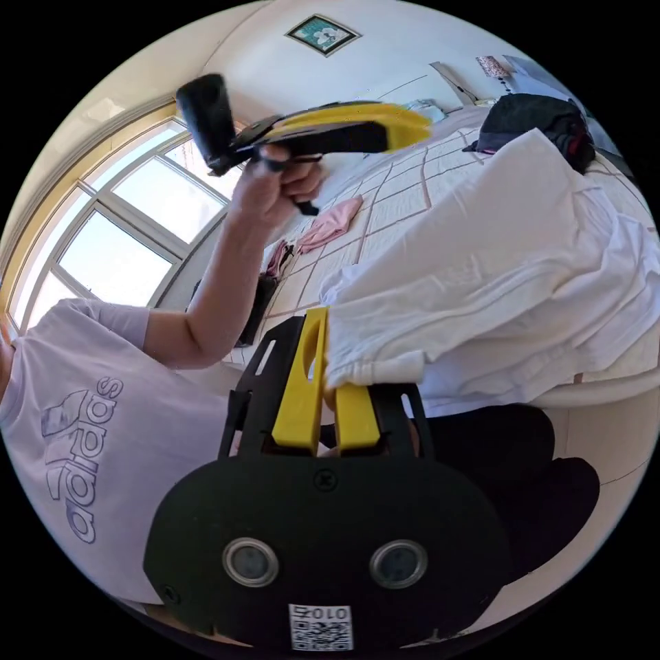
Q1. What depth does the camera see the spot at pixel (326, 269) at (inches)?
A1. 20.3 in

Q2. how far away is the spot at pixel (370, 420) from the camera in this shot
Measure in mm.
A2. 66 mm

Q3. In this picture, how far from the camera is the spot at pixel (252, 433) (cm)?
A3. 6.0 cm

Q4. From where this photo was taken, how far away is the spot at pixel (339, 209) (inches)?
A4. 25.6 in

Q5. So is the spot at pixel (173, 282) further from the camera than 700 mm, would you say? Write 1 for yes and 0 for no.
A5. 1

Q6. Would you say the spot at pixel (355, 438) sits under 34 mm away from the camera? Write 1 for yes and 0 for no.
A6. 0

